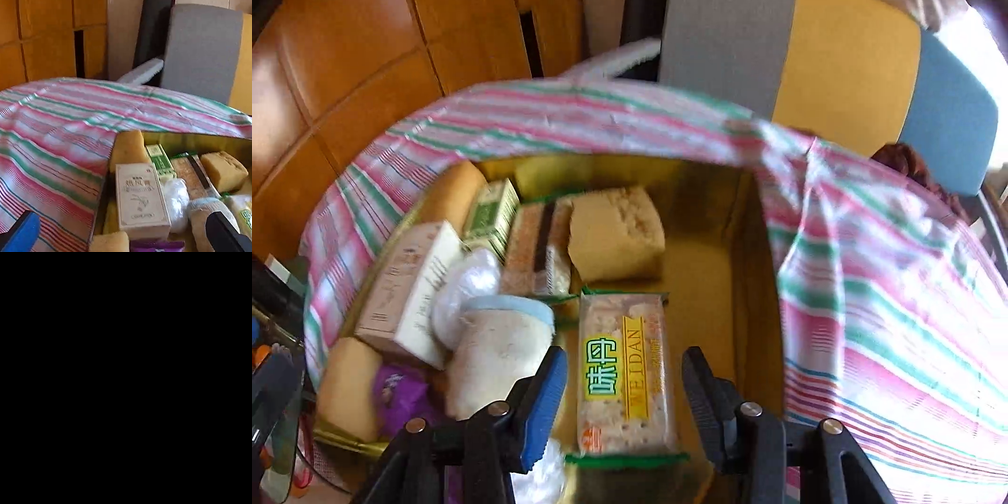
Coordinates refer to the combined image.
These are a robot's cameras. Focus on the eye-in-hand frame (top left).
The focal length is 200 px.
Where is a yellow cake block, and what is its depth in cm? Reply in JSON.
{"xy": [223, 166], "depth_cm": 27.0}
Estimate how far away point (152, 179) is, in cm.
23.1
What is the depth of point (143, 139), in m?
0.300
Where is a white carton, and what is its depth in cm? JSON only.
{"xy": [142, 202], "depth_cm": 20.5}
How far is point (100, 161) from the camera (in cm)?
33.6
